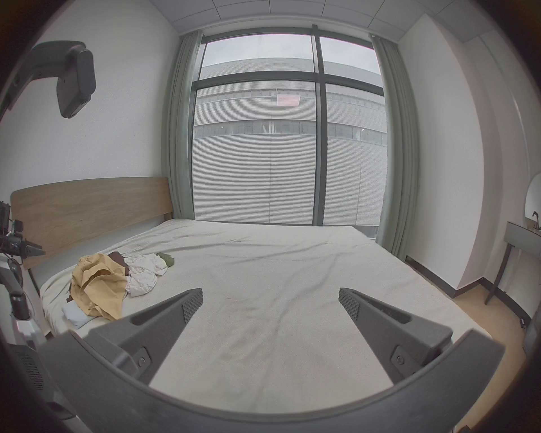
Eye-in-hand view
Operator: Checking: how far is the surface at (225, 135) from my camera right now in m? No need to be exact.
Robot: 1.4m
Operator: What's the z-distance of the surface at (268, 165) from the camera in m? No need to be exact.
Robot: 1.4m
Operator: Next, the distance between the surface at (323, 185) and the surface at (225, 135). Use m. No need to be exact.
Robot: 1.1m
Operator: For this image, determine the depth of the surface at (386, 112). Use m. No need to be exact.
Robot: 1.1m
Operator: Can you tell how far the surface at (152, 120) is from the camera in m? No need to be exact.
Robot: 1.1m
Operator: how about the surface at (323, 185), is it farther than 3m from the camera
(yes/no)
Robot: No
Operator: What depth would a depth sensor at the camera report for the surface at (388, 225) in m? No need to be exact.
Robot: 1.3m
Operator: Find the real distance, not the image one, between the surface at (388, 225) and the surface at (152, 120). Use m. No need to be exact.
Robot: 2.7m
